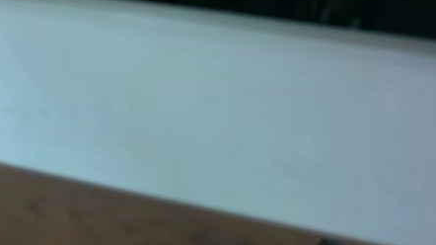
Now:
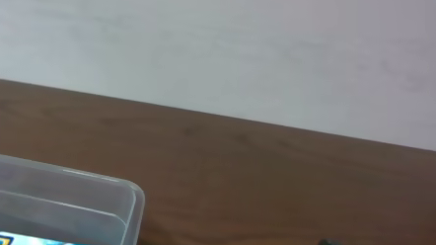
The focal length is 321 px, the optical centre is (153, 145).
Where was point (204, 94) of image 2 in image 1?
[215, 196]
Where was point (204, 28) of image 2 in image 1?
[214, 146]
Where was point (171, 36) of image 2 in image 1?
[184, 150]
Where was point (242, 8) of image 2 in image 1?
[248, 133]
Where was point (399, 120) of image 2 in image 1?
[398, 227]
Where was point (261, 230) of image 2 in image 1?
out of view
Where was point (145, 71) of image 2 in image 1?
[162, 176]
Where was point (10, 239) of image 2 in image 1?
out of view
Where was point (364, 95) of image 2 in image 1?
[364, 206]
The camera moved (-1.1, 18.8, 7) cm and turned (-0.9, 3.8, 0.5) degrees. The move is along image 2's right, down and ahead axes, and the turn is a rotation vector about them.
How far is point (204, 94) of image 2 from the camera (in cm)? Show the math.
Match in image 1: (215, 196)
Lens distortion: small
Without the rotation = (215, 196) rotated by (0.9, -3.8, -0.5) degrees = (193, 190)
Parallax in y = 190 - 94 = 96 px
Pixels from centre = 190 - 145 = 45 px
Depth = (focal length * move down - pixels from centre * move ahead) / parallax = (321 * 18.8 - 45 * 7) / 96 = (6034.8 - 315) / 96 = 5719.8 / 96 = 59.6 cm
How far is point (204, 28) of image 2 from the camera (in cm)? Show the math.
Match in image 1: (214, 146)
Lens distortion: small
Without the rotation = (214, 146) rotated by (0.9, -3.8, -0.5) degrees = (192, 141)
Parallax in y = 141 - 28 = 113 px
Pixels from centre = 141 - 145 = -4 px
Depth = (focal length * move down - pixels from centre * move ahead) / parallax = (321 * 18.8 - (-4) * 7) / 113 = (6034.8 - (-28)) / 113 = 6062.8 / 113 = 53.7 cm
